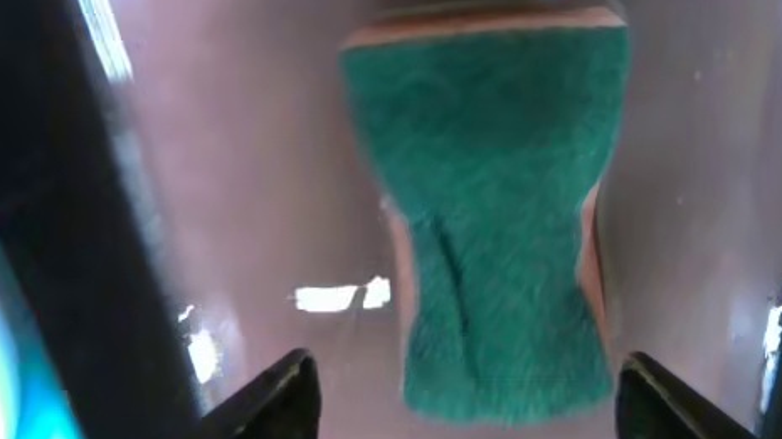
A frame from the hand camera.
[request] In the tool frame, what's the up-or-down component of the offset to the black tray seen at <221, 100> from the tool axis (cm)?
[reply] 3.6 centimeters up
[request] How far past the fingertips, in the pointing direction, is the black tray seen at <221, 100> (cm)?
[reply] 5.0 centimeters
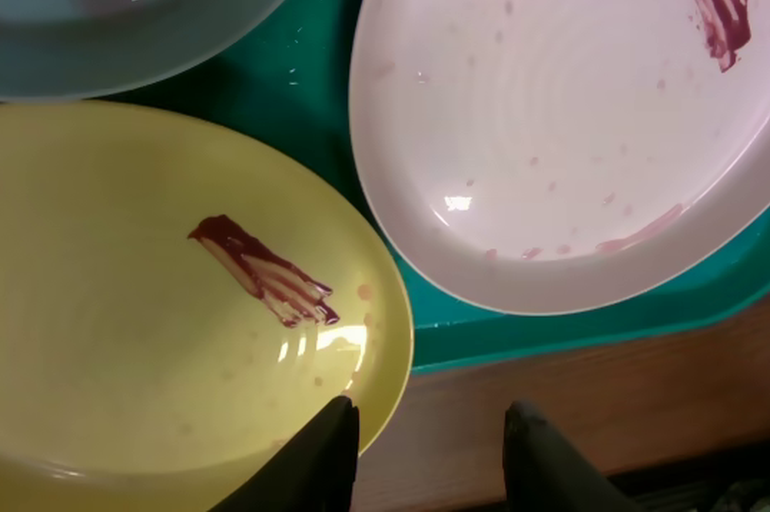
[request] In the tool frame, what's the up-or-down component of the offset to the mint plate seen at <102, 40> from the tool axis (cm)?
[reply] 7.0 centimeters up
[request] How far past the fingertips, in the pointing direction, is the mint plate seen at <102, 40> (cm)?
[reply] 6.0 centimeters
